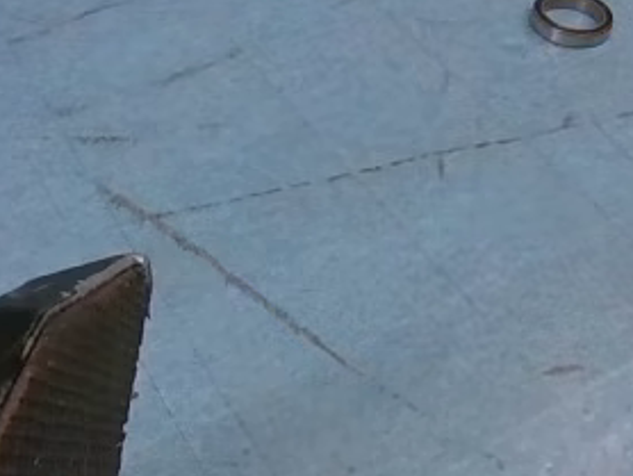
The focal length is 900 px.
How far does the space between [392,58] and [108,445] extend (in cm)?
13.6

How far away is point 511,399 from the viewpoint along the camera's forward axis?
0.146 m

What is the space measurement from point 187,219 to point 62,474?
94mm

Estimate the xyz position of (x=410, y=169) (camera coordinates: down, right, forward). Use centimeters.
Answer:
(-1.4, 1.9, 18.3)

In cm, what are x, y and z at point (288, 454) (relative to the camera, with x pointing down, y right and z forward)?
(3.4, -0.4, 14.0)

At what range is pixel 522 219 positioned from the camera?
174 millimetres

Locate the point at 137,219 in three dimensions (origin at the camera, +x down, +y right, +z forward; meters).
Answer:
(-0.004, -0.034, 0.172)

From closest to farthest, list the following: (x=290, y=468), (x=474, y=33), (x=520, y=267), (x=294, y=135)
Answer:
(x=290, y=468)
(x=520, y=267)
(x=294, y=135)
(x=474, y=33)

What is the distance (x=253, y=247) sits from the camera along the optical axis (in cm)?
16.8

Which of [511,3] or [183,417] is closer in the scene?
[183,417]

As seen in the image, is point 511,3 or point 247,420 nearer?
point 247,420

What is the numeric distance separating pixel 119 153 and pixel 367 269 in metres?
0.059

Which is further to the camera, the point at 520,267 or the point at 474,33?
the point at 474,33

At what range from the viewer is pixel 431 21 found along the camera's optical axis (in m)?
0.220

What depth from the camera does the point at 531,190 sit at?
0.179 meters

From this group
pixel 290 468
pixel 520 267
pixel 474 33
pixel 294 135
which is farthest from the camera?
pixel 474 33

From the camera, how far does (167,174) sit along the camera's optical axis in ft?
0.593

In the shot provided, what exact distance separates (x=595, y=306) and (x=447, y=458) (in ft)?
0.140

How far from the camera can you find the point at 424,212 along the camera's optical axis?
6.88 inches

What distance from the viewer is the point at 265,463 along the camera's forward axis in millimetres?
139

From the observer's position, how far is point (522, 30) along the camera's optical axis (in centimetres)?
22.0

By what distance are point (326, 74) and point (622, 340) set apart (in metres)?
0.091

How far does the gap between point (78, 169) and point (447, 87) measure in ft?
0.272
